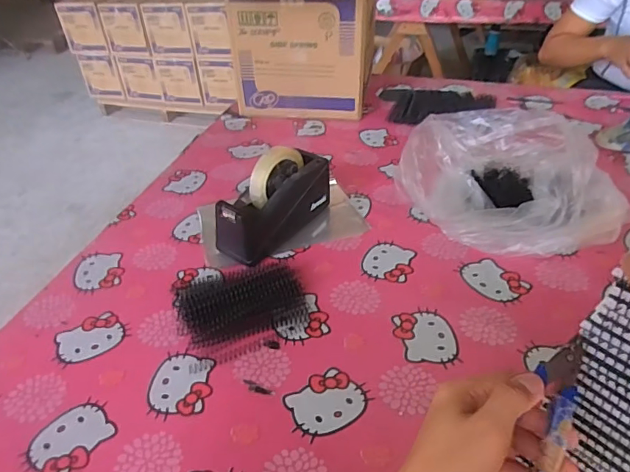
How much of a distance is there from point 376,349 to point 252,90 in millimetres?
734

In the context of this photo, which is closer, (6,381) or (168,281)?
(6,381)

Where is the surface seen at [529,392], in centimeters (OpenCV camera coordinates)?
(13.9, 10.2, 31.1)

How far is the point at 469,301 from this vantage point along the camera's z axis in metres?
0.641

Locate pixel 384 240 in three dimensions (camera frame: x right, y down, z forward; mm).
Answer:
(110, 6, 749)

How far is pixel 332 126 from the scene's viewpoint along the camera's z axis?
1.081 m

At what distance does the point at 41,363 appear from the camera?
22.85 inches

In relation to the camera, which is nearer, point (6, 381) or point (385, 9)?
point (6, 381)

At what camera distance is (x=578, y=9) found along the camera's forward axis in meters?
1.241

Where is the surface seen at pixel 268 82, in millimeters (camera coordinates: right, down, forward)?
(-108, -352, 1080)

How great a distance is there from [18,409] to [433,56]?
2268 millimetres

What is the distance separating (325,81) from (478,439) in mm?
908

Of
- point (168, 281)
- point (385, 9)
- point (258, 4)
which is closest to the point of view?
point (168, 281)

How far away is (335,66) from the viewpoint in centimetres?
103.4

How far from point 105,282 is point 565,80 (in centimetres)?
215.9

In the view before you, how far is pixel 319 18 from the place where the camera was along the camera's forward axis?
96.8 cm

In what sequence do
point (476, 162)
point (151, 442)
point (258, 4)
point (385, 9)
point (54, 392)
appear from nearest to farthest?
1. point (151, 442)
2. point (54, 392)
3. point (476, 162)
4. point (258, 4)
5. point (385, 9)

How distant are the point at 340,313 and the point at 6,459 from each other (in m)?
0.408

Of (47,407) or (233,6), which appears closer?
(47,407)

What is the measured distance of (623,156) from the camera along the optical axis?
0.931m

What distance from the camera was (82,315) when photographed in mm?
647

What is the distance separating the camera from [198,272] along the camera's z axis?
70.3 centimetres

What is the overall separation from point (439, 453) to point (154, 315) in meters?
0.456
